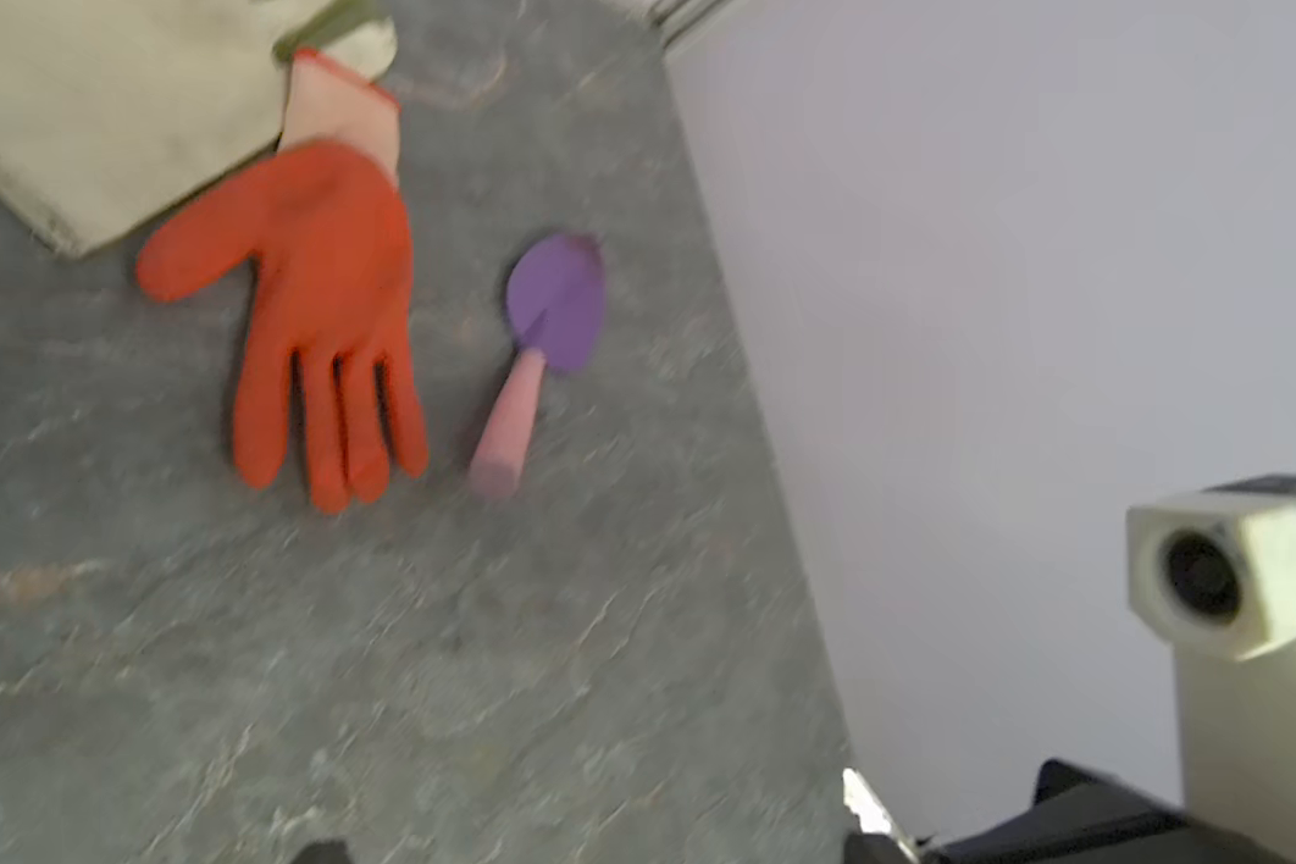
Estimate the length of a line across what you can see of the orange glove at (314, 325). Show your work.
Real size ≈ 14.3 cm
Endpoints: (234, 174), (389, 464)
Size in the image = √((389 − 234)² + (464 − 174)²) = 329 px
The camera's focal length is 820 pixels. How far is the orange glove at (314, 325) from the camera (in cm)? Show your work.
Depth = focal length × real size ÷ size in the image = 820 × 14.3 ÷ 329 = 35.6 cm
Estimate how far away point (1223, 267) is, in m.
0.528
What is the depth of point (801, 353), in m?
0.703
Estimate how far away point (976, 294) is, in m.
0.618
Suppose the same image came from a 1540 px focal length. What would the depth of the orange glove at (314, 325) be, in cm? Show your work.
Depth = focal length × real size ÷ size in the image = 1540 × 14.3 ÷ 329 = 66.9 cm
